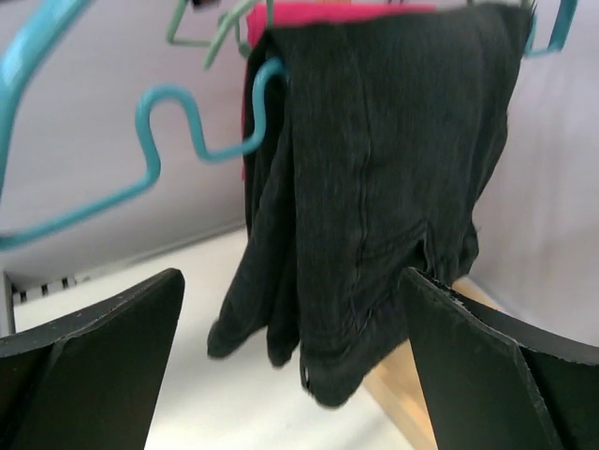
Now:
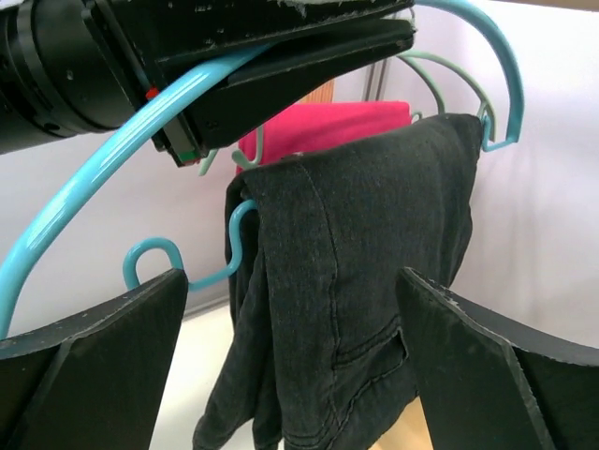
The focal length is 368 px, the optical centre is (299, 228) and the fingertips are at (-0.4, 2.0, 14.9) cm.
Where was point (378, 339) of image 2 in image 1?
[405, 238]
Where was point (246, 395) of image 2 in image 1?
[262, 297]
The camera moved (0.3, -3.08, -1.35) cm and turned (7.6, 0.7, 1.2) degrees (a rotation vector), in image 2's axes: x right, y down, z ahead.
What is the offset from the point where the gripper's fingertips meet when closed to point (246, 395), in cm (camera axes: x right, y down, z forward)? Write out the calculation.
Same point in image 1: (262, 297)
Lens distortion: small
With the camera's turn undone = (262, 297) rotated by (-7.6, -0.7, -1.2) degrees = (258, 350)
Shift in y = 350 - 395 = -45 px
Pixels from centre = 350 - 228 = 122 px
Depth = (focal length · move down - pixels from centre · move ahead) / shift = (368 · (-3.08) - 122 · (-1.35)) / (-45) = (-1133.44 - (-164.7)) / (-45) = -968.74 / (-45) = 21.5 cm
Right of the camera = (x - centre x) · depth / focal length = (246 - 299) · 21.5 / 368 = -3.1 cm
Down from the camera = (y - centre y) · depth / focal length = (395 - 228) · 21.5 / 368 = 9.8 cm
Offset = (right, down, depth) - fingertips = (-3.1, 9.8, 21.5) - (-0.4, 2.0, 14.9) = (-2.7, 7.8, 6.6) cm
Between the fingers? no
